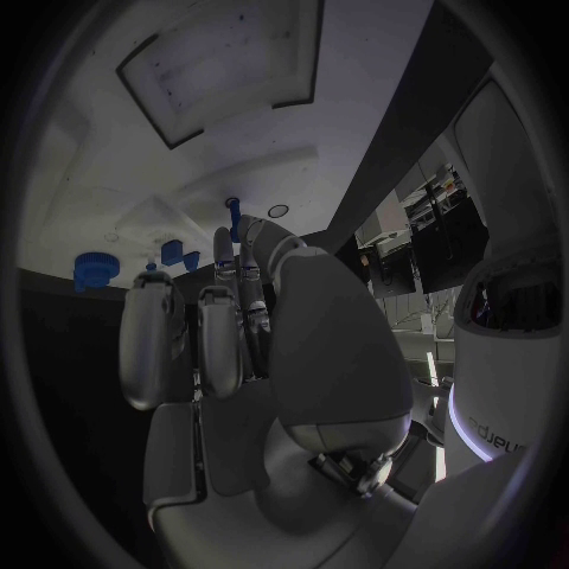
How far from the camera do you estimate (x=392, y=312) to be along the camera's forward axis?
3536 mm

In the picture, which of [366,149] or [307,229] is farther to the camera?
[307,229]

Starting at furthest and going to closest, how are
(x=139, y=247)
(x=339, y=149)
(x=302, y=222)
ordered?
(x=302, y=222), (x=139, y=247), (x=339, y=149)

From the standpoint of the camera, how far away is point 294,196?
146mm

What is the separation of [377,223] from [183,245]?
155.8 cm

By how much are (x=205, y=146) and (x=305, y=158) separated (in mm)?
69

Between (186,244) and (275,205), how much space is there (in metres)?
0.11

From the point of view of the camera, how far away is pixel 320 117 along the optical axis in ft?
0.26

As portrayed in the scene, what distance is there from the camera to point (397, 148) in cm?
11.1

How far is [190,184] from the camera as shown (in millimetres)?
96

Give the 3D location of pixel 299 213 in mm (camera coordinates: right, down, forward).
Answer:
(23, -68, 187)

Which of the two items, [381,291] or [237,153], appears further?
[381,291]

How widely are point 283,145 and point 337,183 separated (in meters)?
0.08

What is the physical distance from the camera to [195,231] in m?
0.15

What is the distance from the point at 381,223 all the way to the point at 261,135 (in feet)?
5.08

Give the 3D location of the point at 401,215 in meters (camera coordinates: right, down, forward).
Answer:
(1.273, -0.582, 1.342)

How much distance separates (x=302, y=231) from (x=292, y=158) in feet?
0.49

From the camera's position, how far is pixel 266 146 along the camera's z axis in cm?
9.1

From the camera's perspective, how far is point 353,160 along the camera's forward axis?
0.399 ft

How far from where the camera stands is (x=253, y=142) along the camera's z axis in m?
0.09

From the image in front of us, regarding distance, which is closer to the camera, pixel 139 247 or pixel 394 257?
pixel 139 247

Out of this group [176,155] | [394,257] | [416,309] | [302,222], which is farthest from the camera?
[416,309]

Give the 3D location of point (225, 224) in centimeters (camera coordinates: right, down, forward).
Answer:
(-5.7, -4.9, 15.6)
